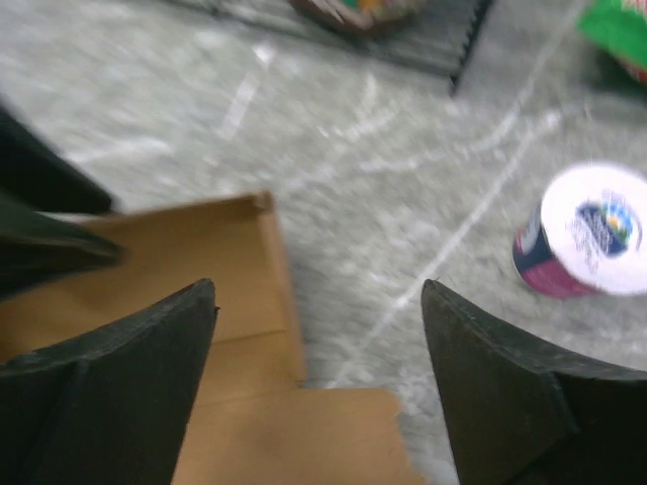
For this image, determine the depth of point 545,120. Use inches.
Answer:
around 12.0 in
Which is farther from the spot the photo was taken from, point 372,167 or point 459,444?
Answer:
point 372,167
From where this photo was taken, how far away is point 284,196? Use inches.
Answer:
around 11.1 in
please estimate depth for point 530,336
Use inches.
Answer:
around 3.6 in
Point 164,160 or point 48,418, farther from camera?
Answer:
point 164,160
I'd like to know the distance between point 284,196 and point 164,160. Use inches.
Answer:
around 3.7 in
